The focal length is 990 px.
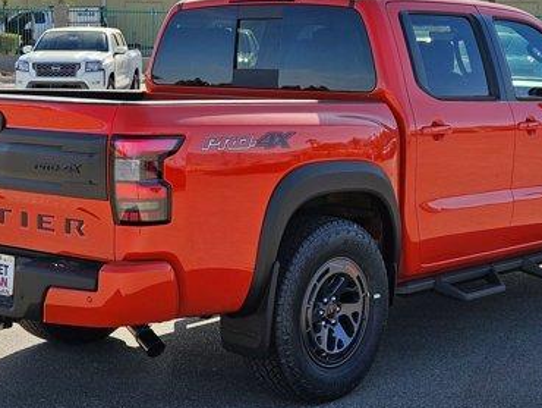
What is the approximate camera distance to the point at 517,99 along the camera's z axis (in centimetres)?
569

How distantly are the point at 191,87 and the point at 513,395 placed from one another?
2479mm

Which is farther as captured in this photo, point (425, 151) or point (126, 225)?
point (425, 151)

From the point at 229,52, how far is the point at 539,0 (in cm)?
4485

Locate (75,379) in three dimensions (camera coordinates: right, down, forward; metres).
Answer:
(-0.99, 0.88, 5.03)

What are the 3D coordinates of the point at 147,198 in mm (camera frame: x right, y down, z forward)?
(-483, -20, 3870)

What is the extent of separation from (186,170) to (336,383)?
1410 mm

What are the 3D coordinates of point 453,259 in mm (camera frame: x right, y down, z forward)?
(998, 300, 5435)

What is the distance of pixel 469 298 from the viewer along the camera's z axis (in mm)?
5288

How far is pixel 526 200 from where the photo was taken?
5.76m

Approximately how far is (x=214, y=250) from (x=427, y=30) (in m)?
2.01

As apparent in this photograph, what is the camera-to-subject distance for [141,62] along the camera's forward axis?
2637 centimetres

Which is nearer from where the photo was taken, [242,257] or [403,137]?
[242,257]

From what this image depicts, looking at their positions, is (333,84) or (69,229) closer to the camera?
(69,229)

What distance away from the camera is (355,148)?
15.2 ft

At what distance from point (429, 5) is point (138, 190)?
2317mm

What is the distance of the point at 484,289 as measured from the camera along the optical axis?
5439mm

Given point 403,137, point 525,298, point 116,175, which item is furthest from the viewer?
point 525,298

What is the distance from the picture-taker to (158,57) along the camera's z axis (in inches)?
235

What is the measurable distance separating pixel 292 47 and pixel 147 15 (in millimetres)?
37356

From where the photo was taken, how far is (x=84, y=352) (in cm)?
545

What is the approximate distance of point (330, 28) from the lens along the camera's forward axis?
520 centimetres

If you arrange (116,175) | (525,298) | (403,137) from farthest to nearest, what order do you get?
(525,298), (403,137), (116,175)
